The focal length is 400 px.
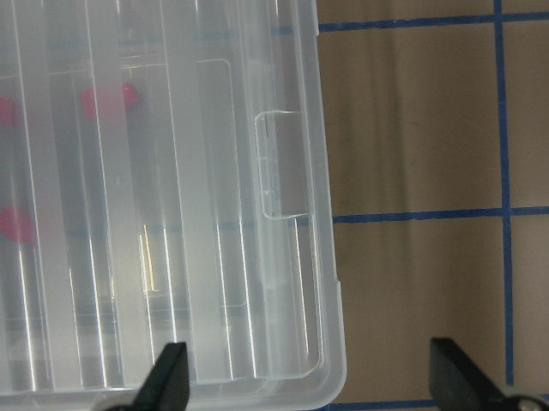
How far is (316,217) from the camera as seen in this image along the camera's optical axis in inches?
13.46

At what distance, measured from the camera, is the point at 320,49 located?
49.6 centimetres

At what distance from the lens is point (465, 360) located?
126 millimetres

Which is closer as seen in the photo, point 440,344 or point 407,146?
point 440,344

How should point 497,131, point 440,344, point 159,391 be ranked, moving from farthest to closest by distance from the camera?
point 497,131, point 440,344, point 159,391

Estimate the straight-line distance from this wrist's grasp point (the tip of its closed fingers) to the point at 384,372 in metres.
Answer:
0.401

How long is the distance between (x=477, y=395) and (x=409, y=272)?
0.410m

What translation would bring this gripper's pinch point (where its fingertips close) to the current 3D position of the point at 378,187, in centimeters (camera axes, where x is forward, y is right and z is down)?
(34.0, 11.7, -8.1)

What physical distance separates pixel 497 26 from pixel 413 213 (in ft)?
0.832

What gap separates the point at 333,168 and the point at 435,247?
16.2 cm

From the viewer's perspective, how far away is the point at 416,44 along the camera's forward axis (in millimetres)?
493

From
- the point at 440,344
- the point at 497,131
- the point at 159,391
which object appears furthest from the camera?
the point at 497,131

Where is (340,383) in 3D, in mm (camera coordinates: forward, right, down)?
(347, 55, 155)

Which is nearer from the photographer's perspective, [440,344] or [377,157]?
[440,344]

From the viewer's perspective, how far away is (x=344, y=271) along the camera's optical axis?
505 mm

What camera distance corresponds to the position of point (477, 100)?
19.41 inches

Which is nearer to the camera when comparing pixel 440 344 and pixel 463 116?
pixel 440 344

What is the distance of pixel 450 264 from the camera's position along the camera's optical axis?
501 mm

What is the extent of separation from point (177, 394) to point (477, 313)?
47.4 centimetres

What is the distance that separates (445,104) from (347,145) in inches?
5.16

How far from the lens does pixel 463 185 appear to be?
0.497 meters

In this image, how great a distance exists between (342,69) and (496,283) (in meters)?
0.331

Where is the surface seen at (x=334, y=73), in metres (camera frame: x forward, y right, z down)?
(0.496, 0.073, -0.165)

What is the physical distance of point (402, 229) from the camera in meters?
0.501

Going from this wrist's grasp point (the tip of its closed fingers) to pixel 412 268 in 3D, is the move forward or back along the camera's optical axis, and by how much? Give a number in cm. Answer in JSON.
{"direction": "forward", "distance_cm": 34.3}

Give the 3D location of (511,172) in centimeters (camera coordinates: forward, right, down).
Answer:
(49.5, 29.3, -4.1)

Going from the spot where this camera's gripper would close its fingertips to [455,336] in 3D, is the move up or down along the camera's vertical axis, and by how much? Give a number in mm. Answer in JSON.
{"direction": "down", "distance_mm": 108}
